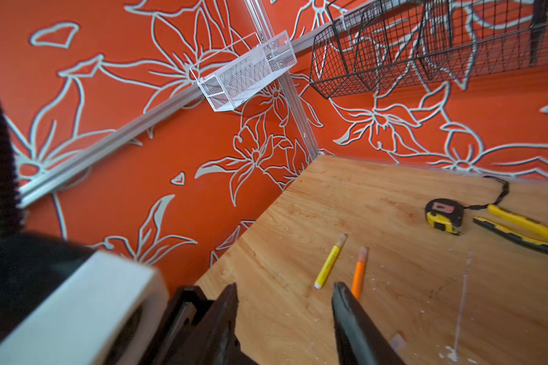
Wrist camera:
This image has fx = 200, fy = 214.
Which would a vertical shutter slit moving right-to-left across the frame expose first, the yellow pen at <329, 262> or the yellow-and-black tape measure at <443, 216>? the yellow-and-black tape measure
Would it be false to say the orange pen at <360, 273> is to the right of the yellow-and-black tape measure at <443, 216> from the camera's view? yes
